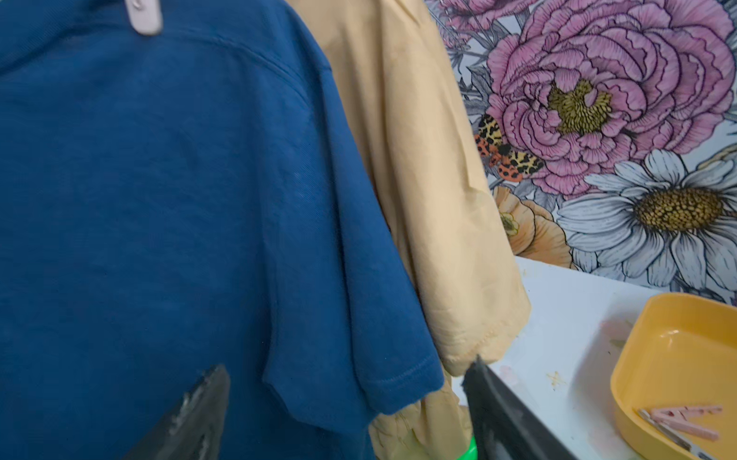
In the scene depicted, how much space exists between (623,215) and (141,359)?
76.9 centimetres

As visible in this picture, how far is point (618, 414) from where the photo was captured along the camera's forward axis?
42.1 centimetres

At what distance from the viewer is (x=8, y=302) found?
0.193 m

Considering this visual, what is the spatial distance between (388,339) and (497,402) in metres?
0.125

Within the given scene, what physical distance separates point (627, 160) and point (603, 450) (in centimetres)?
43.3

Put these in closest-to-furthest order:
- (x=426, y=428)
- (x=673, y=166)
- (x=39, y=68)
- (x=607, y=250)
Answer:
(x=39, y=68)
(x=426, y=428)
(x=673, y=166)
(x=607, y=250)

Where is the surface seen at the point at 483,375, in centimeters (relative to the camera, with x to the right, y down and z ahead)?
(3.2, 3.8, 9.5)

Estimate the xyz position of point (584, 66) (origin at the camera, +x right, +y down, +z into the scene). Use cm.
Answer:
(36.7, -26.4, 54.5)

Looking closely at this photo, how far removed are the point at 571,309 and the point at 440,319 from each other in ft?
1.678

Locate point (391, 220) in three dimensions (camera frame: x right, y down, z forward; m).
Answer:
(0.014, -0.006, 0.197)

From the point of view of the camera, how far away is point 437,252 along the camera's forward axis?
0.640ft

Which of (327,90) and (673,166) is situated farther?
(673,166)

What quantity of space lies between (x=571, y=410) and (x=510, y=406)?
1.669 feet

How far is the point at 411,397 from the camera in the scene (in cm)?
22.4

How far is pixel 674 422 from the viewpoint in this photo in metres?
0.436

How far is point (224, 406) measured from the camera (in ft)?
0.287

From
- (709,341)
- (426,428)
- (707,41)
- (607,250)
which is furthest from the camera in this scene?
(607,250)

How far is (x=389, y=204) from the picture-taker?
194mm

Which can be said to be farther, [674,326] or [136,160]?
[674,326]

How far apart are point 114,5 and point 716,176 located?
2.510 feet

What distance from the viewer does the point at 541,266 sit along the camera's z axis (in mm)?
714

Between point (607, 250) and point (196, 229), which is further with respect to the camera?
point (607, 250)

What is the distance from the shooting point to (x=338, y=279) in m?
0.194
